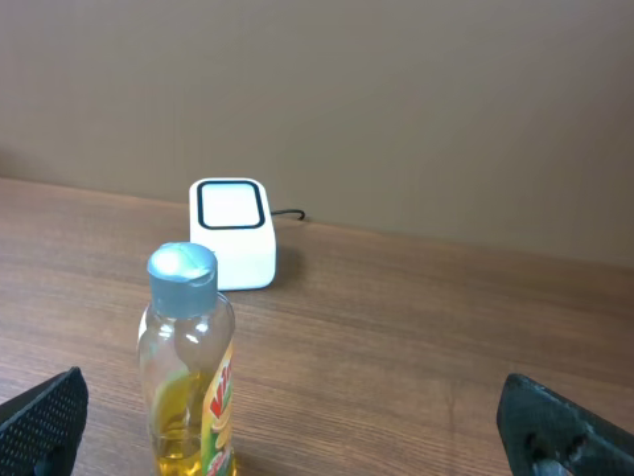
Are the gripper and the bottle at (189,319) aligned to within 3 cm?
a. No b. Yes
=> a. No
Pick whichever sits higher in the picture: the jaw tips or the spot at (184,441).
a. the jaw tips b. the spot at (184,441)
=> a. the jaw tips
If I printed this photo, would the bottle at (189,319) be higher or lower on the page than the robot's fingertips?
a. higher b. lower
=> a. higher
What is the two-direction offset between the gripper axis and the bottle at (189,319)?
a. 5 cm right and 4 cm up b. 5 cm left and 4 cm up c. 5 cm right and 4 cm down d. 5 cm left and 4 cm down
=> d. 5 cm left and 4 cm down
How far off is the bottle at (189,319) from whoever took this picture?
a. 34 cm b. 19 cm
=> b. 19 cm
